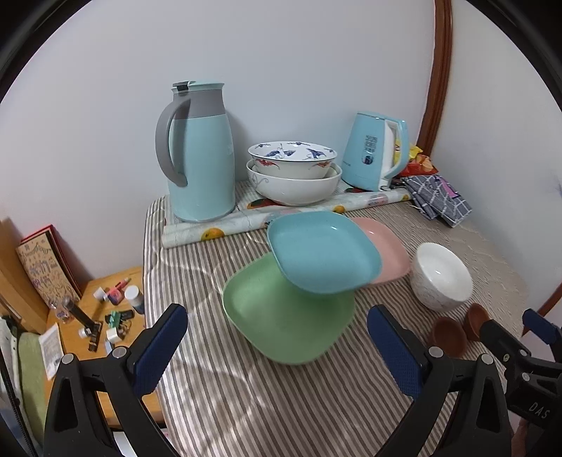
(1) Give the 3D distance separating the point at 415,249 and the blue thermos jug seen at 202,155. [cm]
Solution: About 43.4 centimetres.
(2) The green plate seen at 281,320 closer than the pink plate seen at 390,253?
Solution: Yes.
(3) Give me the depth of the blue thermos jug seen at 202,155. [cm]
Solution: About 30.0 centimetres.
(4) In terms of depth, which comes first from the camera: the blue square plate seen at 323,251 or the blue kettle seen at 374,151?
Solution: The blue square plate.
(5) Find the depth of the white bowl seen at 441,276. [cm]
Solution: About 29.7 centimetres.
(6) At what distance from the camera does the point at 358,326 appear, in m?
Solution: About 0.254 metres.
